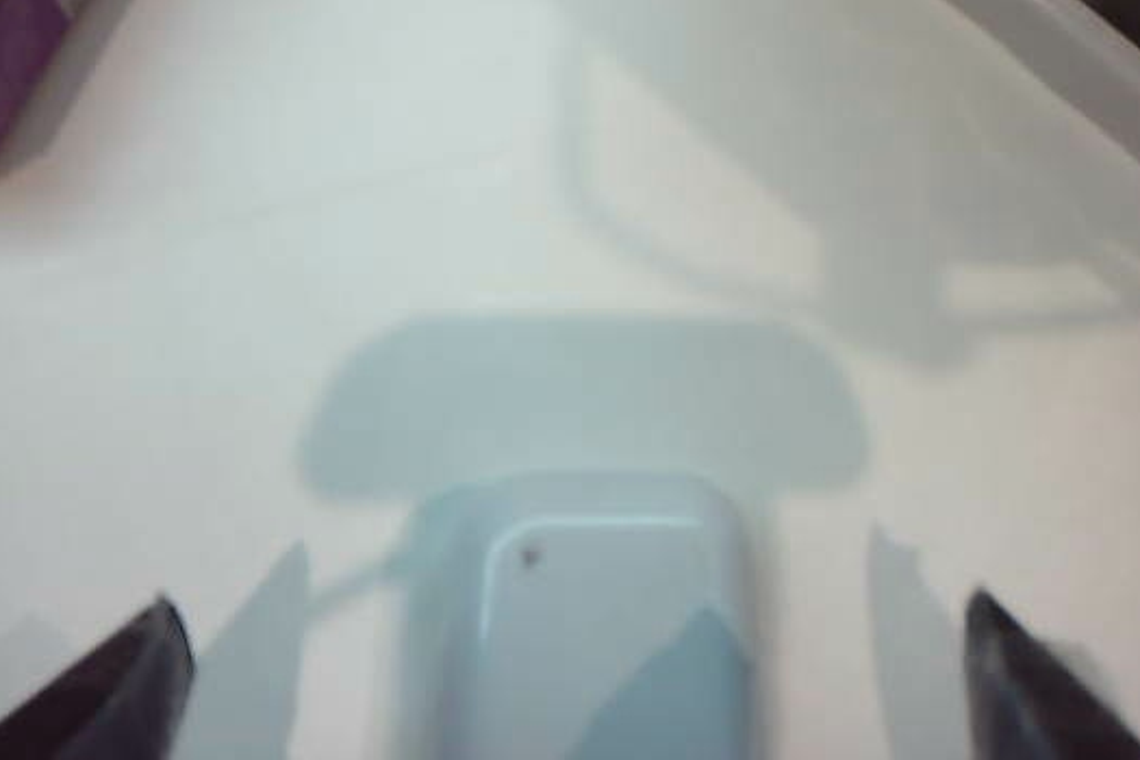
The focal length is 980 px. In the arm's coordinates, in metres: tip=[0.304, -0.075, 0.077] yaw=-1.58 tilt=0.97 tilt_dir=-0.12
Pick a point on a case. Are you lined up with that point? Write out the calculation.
Case: pixel (589, 609)
Where the gripper would land, going straight down: (551, 657)
Gap right in the picture ~ 0.004 m
Gap up in the picture ~ 0.006 m
Picture right, in the arm's axes = (cos(yaw), sin(yaw)) = (cos(-1.58), sin(-1.58)) = (-0.009, -1.000)
Picture up, in the arm's axes = (-sin(yaw), cos(yaw)) = (1.000, -0.009)
Move = gap right * picture right + gap up * picture up = 0.004 * (-0.009, -1.000) + 0.006 * (1.000, -0.009) = (0.006, -0.004) m
Target = tip + move = (0.304, -0.075) + (0.006, -0.004) = (0.310, -0.079) m
Length of the move = sqrt(0.006**2 + (-0.004)**2) = 0.007 m
Lined up (within 0.02 m)? 0.007 < 0.02, so yes
